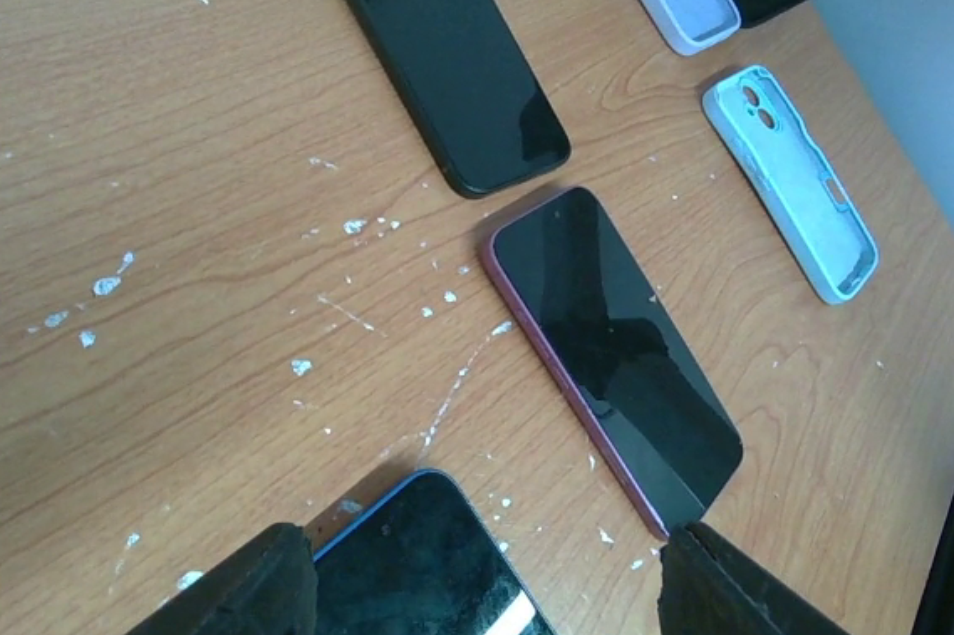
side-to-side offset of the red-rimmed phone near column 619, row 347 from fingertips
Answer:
From here, 5.5 centimeters to the right.
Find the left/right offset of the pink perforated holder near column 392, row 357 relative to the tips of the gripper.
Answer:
I can't see the pink perforated holder here.
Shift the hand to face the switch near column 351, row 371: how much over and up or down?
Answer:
I don't see a switch.
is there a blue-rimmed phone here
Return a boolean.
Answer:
true
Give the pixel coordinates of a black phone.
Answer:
column 443, row 46
